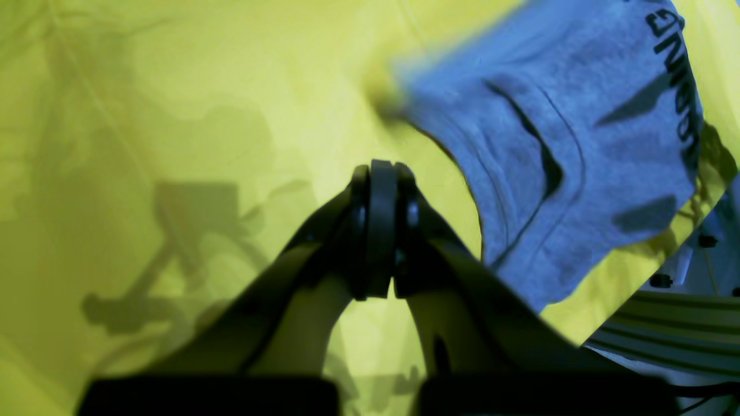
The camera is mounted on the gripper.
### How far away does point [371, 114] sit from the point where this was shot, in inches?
The camera sees point [371, 114] at a depth of 9.2 in.

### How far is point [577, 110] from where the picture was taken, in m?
Measured from the camera, point [577, 110] is 0.291 m away.

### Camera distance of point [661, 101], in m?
Seen from the camera, point [661, 101] lies at a depth of 0.315 m.

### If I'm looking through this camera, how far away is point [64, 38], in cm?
Seen from the camera, point [64, 38] lies at a depth of 19.1 cm.

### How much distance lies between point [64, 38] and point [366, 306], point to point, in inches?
The distance from point [64, 38] to point [366, 306] is 10.1 in.

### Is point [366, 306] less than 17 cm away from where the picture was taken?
No.

